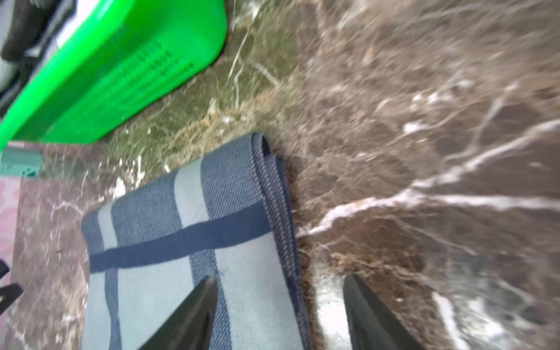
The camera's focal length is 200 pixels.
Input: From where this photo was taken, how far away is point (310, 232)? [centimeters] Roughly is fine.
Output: about 14 cm
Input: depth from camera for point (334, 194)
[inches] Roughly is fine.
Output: about 5 in
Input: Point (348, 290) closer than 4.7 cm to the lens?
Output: nope
